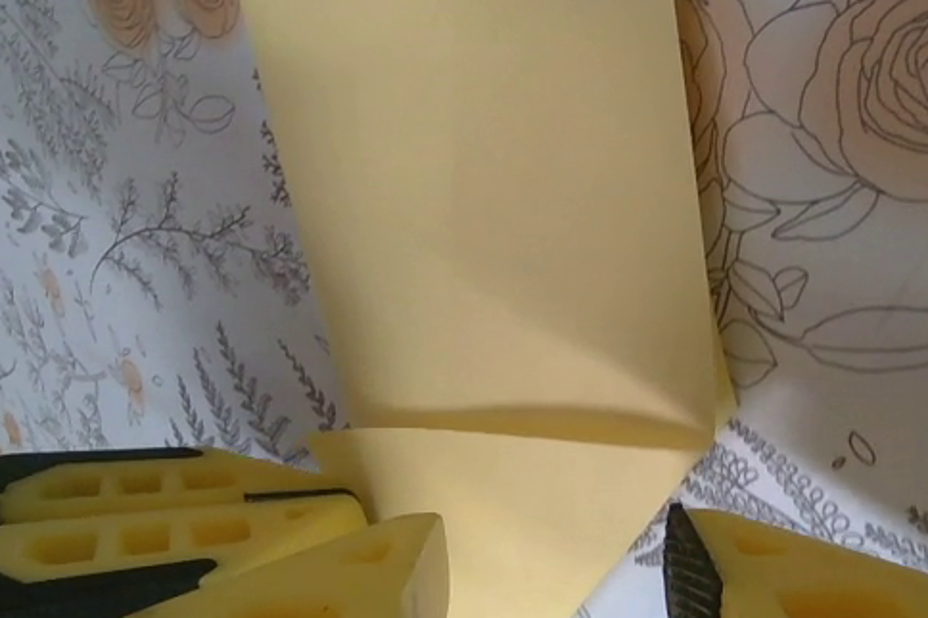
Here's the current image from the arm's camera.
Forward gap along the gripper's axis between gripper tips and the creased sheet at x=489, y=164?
4.7 centimeters.
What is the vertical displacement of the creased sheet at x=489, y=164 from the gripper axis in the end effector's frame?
Up: 3.4 centimeters.
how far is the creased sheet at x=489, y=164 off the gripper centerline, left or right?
Left: 1.1 centimeters.
